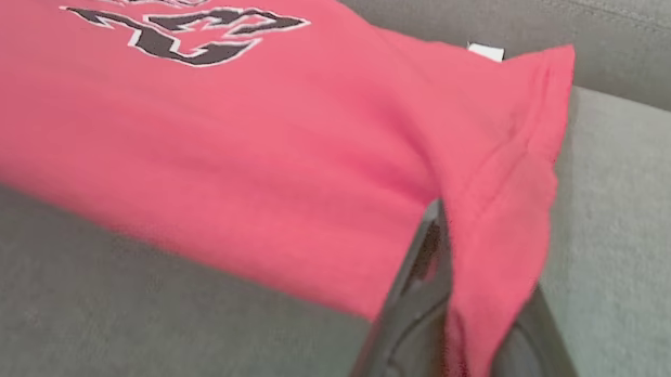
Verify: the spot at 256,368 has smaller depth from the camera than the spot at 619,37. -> Yes
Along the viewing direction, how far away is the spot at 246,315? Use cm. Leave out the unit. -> 18.6
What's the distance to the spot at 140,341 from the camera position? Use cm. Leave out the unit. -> 18.3
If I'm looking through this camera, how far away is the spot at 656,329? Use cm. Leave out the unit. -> 17.1
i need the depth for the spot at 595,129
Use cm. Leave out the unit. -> 24.4
